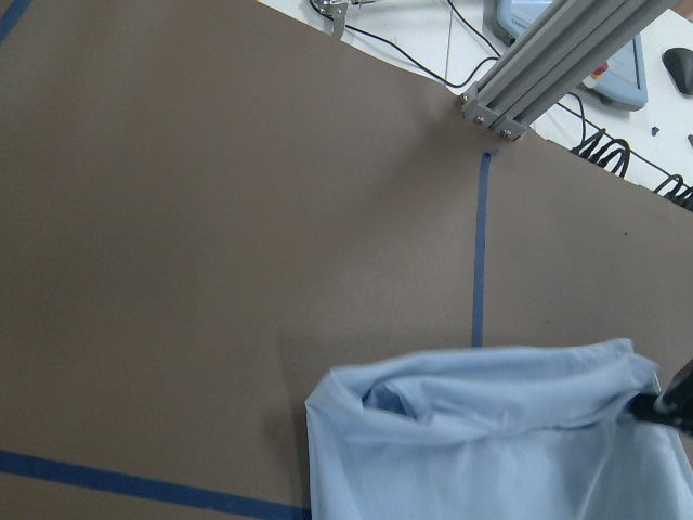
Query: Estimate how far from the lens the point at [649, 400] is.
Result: The point at [649, 400] has a depth from the camera of 40.8cm.
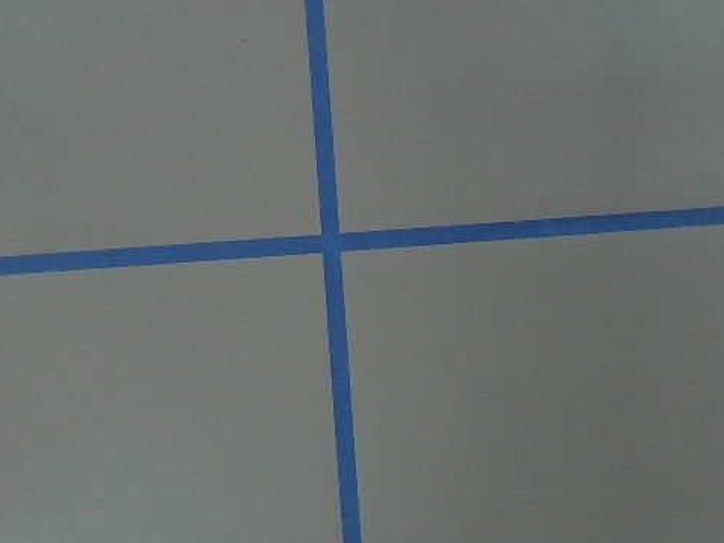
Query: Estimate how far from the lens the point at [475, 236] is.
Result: The point at [475, 236] has a depth from the camera of 38.2cm.
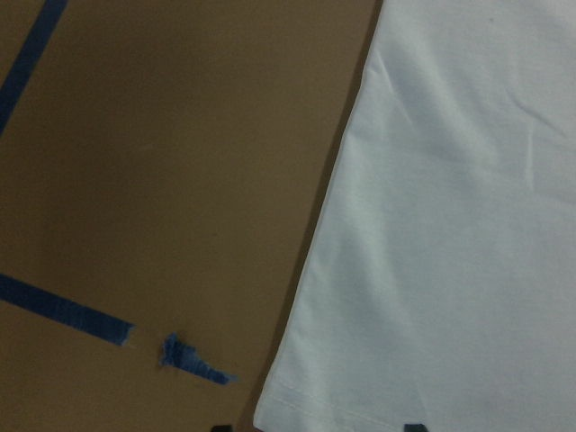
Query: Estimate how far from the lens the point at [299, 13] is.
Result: The point at [299, 13] has a depth from the camera of 19.8cm.
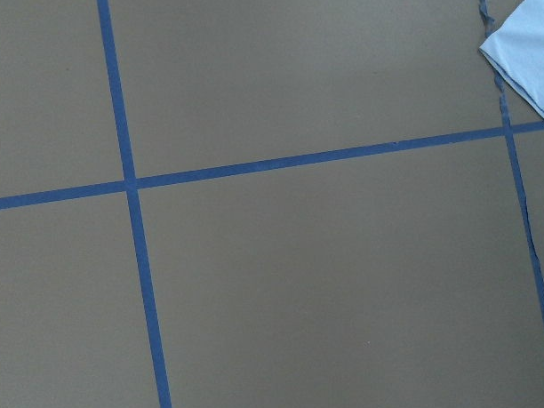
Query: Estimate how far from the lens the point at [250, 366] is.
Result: The point at [250, 366] has a depth from the camera of 38.3cm.
